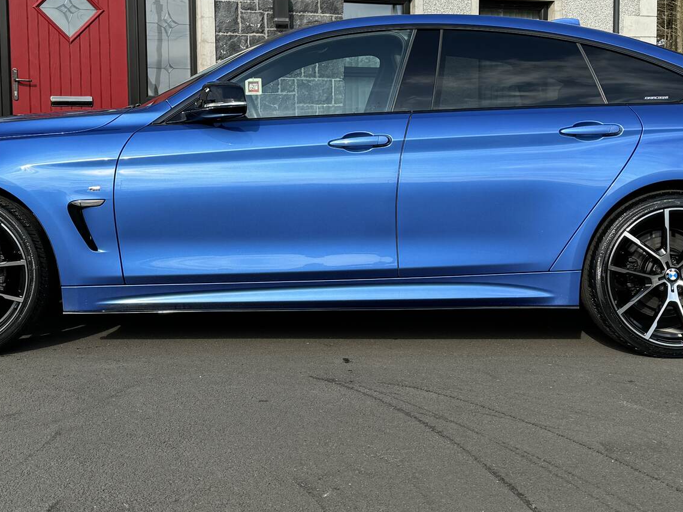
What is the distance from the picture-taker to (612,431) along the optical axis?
358 centimetres

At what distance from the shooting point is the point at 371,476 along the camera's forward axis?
10.3 ft

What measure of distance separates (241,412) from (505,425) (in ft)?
3.24

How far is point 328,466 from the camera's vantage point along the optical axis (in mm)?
3226

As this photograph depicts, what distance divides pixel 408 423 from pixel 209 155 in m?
1.63

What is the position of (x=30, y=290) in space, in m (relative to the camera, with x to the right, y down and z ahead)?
(-1.43, 0.16, 4.58)

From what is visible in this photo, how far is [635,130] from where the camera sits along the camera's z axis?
15.2 ft

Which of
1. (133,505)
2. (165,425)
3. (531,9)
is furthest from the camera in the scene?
(531,9)

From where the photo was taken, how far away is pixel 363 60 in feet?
15.7

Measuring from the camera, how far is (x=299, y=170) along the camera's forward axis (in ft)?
14.8

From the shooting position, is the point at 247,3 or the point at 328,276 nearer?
the point at 328,276

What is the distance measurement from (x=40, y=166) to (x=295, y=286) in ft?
4.22

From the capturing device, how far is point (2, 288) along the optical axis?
4.70m

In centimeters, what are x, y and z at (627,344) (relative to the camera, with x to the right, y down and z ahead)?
(134, 41, 468)

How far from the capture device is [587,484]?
120 inches

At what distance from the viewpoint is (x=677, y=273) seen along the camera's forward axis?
15.2ft

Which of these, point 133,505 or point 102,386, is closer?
point 133,505

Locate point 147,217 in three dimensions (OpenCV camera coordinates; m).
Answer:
(-0.88, -0.18, 4.52)

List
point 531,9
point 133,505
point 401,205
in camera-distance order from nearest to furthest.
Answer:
point 133,505
point 401,205
point 531,9

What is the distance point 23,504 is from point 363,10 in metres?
9.68

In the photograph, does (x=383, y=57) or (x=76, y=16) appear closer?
(x=383, y=57)

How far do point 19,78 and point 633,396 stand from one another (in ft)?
22.6

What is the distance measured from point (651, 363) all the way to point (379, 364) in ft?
4.12
